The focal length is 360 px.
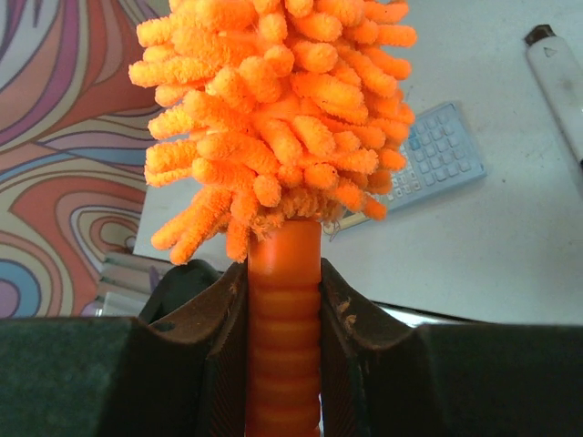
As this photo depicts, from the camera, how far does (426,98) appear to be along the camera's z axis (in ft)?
1.199

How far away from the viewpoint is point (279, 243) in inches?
4.28

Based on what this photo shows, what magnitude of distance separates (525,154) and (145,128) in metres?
0.552

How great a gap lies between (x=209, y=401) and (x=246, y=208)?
50 mm

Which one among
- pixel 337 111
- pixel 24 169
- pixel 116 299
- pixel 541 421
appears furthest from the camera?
pixel 116 299

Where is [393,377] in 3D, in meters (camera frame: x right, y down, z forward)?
(0.013, 0.020, 0.046)

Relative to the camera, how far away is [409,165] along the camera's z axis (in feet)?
1.126

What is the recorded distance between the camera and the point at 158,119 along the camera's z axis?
4.31 inches

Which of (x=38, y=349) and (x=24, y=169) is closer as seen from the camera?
(x=38, y=349)

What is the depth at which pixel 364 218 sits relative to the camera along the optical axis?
1.179 feet

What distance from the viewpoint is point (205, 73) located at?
10.0 centimetres

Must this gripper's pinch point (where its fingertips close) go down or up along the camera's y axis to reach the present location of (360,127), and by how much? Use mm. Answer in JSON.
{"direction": "up", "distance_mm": 46}

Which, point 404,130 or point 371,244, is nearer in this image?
point 404,130

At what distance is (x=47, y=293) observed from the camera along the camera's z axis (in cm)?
49.9

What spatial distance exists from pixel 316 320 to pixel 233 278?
29 millimetres

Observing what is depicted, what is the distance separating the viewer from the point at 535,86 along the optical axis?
0.319 metres

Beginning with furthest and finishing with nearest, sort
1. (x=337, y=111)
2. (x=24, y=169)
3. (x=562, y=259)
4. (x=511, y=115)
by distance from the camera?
1. (x=24, y=169)
2. (x=511, y=115)
3. (x=562, y=259)
4. (x=337, y=111)

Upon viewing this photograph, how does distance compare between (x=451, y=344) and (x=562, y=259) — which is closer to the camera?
(x=451, y=344)

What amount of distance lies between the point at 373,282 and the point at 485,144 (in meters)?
0.165

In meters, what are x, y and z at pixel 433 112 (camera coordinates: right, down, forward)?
(0.137, -0.105, 0.344)

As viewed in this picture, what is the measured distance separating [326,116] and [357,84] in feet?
0.042

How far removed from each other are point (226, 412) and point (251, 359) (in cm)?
3.2

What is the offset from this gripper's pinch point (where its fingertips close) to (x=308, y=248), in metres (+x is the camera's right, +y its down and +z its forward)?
(0.007, -0.009, -0.038)

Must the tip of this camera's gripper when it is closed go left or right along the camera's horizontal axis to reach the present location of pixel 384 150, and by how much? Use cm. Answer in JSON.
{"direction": "right", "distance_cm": 3.2}

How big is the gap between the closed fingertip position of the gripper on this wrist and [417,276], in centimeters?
22.4

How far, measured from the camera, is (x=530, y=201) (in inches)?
11.92

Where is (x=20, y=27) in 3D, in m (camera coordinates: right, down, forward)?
(-0.341, -0.246, 0.453)
